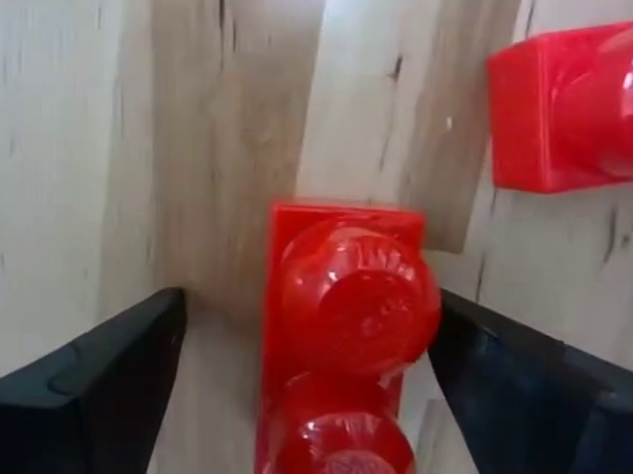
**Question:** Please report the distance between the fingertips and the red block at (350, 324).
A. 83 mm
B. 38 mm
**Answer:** B. 38 mm

